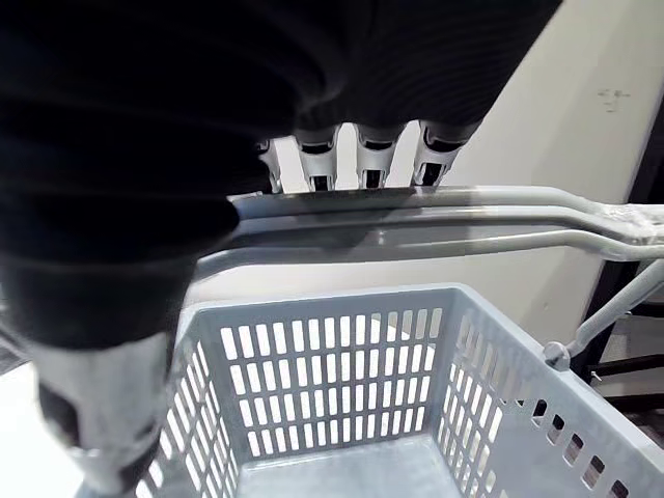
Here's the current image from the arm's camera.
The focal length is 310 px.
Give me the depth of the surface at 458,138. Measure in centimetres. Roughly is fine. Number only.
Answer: 9
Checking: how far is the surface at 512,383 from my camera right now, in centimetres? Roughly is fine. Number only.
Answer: 22
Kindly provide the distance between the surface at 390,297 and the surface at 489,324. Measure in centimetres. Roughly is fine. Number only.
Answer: 8
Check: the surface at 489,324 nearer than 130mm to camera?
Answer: no
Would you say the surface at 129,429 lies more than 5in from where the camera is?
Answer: no
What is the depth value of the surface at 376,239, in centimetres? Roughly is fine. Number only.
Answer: 10
